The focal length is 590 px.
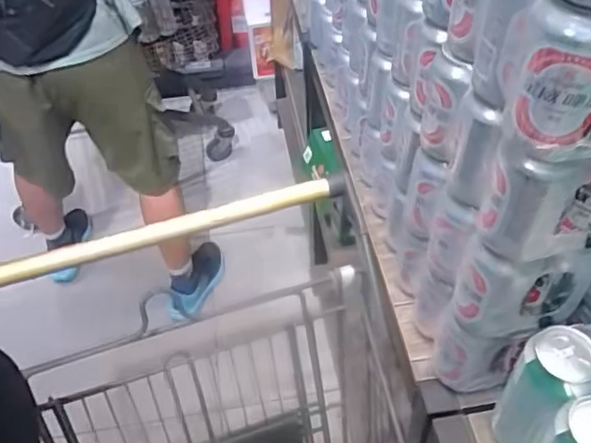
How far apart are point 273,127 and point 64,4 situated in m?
1.081

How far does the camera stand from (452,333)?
61.3 centimetres

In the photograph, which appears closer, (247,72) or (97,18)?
(97,18)

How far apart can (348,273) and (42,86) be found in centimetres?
80.0

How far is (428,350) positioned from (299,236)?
1153mm

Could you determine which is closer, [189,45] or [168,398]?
[168,398]

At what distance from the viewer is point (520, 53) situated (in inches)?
15.73

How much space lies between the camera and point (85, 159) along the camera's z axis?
6.401ft

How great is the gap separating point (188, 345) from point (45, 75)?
28.73 inches

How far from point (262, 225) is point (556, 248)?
1328 millimetres

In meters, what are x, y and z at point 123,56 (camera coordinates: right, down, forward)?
(-0.356, -0.343, 1.210)

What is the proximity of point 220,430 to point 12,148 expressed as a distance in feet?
3.187

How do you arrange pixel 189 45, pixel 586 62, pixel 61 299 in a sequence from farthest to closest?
pixel 189 45
pixel 61 299
pixel 586 62

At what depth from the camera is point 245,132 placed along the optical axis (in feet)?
6.859

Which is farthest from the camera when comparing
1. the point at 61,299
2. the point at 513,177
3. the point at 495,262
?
the point at 61,299

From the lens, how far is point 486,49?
44.2cm

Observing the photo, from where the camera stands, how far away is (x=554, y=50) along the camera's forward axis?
1.175ft

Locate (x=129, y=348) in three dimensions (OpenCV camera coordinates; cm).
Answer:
(-18.8, 14.4, 68.5)

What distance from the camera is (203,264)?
173.9cm

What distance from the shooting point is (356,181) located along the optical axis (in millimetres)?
910

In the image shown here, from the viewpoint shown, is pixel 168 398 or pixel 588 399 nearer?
pixel 588 399

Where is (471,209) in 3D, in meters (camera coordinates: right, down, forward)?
(0.163, -0.011, 0.542)

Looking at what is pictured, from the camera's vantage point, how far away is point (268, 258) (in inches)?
73.16
